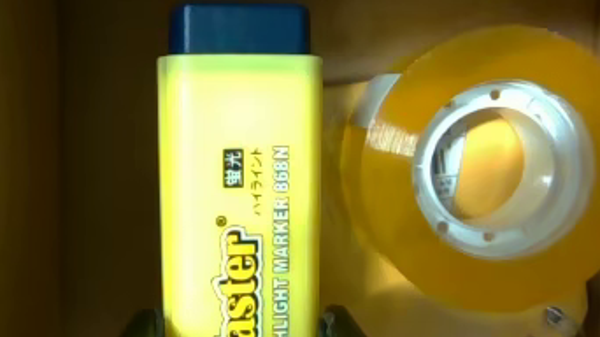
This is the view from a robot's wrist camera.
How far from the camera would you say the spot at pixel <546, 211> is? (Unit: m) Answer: The range from the camera to the spot at pixel <546, 211> is 0.119 meters.
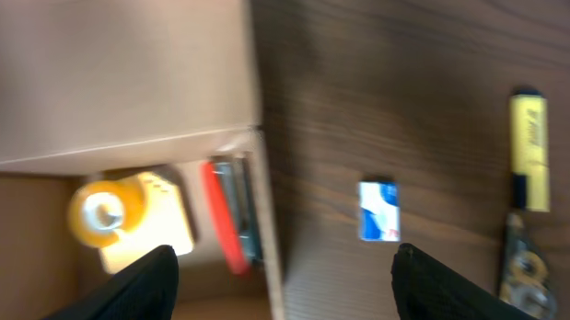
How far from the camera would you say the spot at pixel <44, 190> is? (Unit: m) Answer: The range from the camera to the spot at pixel <44, 190> is 0.241 meters.
